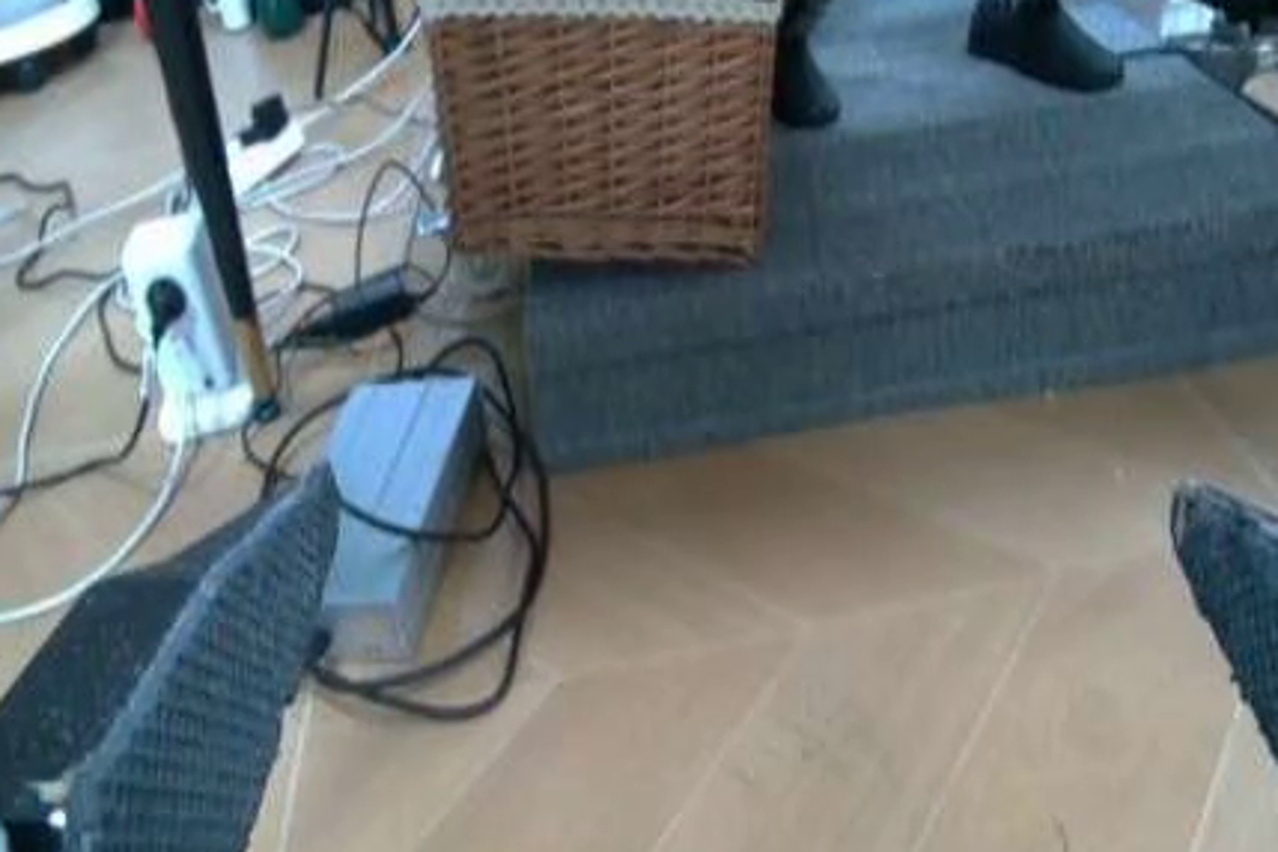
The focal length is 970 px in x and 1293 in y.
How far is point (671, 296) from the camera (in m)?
0.884
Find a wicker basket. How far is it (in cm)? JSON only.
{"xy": [603, 114], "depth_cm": 85.1}
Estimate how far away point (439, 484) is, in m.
0.867
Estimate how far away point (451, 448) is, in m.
0.897
